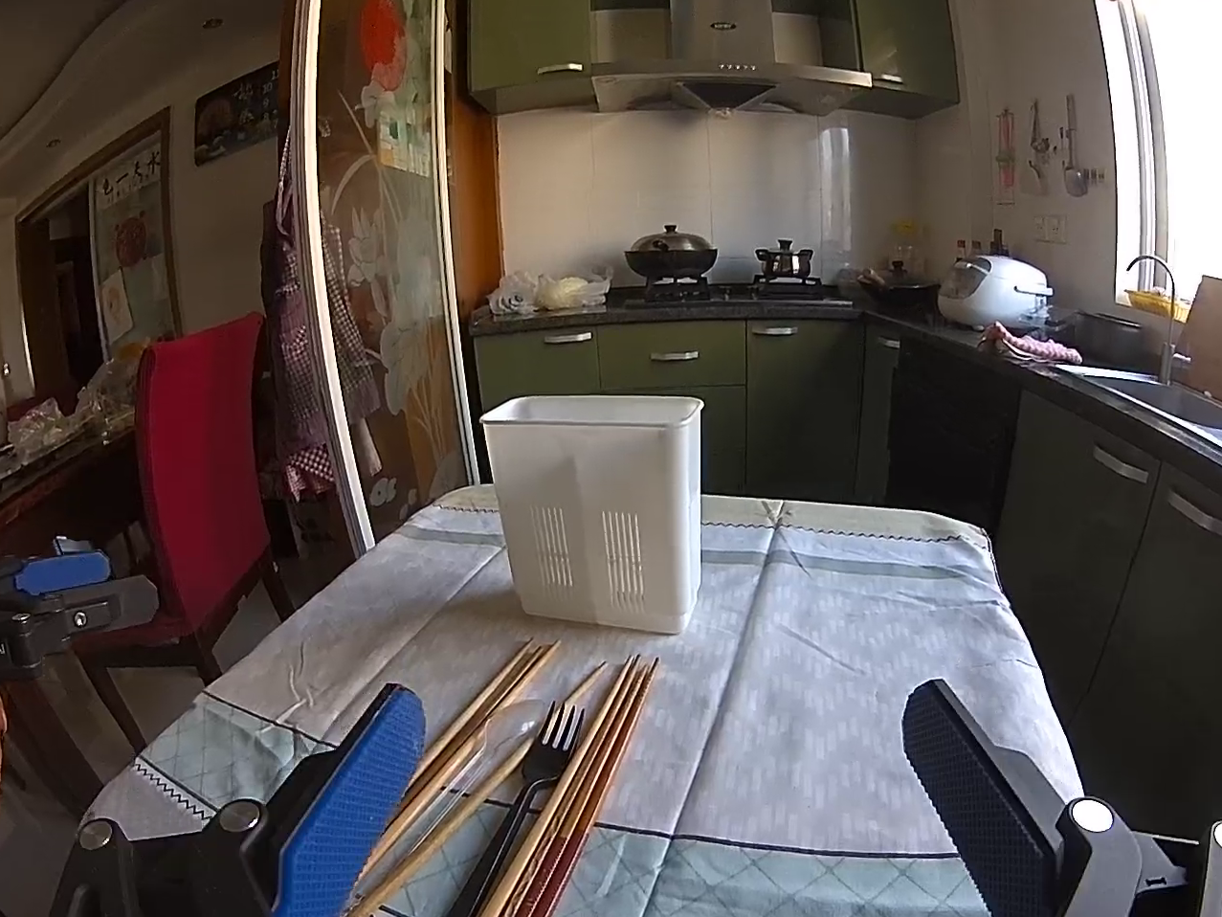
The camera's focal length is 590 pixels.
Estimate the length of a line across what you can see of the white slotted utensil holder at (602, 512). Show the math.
Actual size ≈ 16.6 cm
Edge pixels: (591, 624), (592, 395)
Apparent size = √((592 − 591)² + (624 − 395)²) = 229 px
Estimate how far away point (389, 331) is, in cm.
120.4
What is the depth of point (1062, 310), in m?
1.378
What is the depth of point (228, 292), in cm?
209.5
